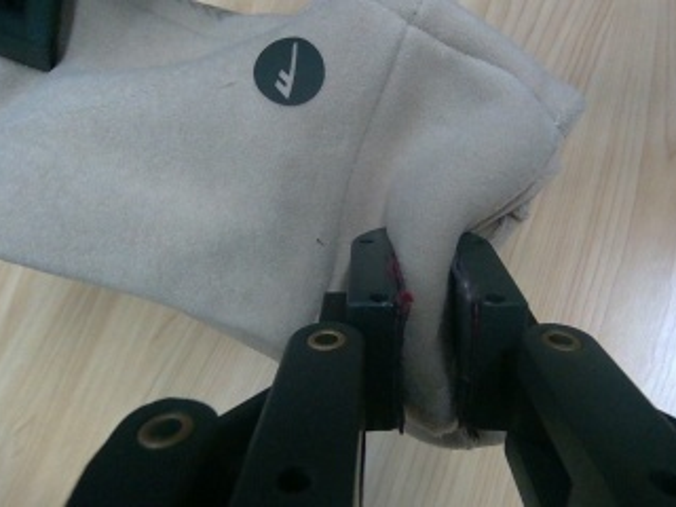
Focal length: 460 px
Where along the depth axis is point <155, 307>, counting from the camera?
274 millimetres, roughly.

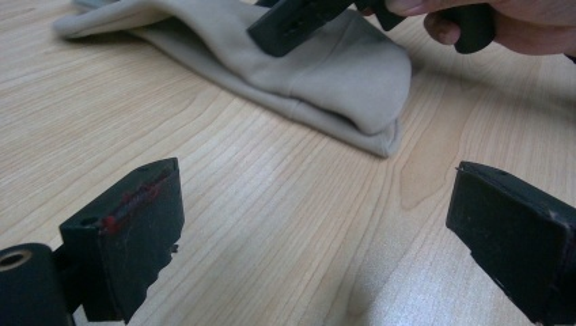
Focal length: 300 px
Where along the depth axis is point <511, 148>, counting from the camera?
182 millimetres, roughly.

